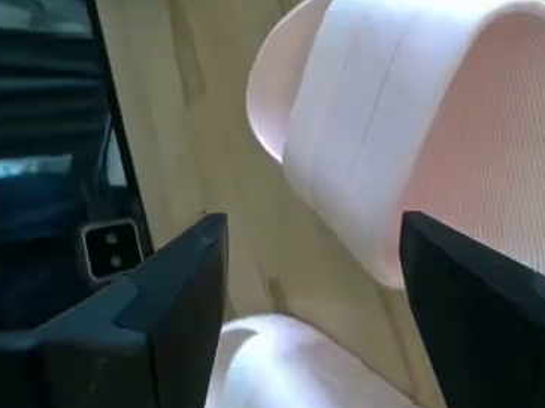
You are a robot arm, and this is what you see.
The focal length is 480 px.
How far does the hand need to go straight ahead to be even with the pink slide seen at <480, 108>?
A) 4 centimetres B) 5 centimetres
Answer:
B) 5 centimetres
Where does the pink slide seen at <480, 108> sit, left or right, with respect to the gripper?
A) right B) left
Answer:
A) right
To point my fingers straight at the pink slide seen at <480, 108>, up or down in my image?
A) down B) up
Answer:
B) up
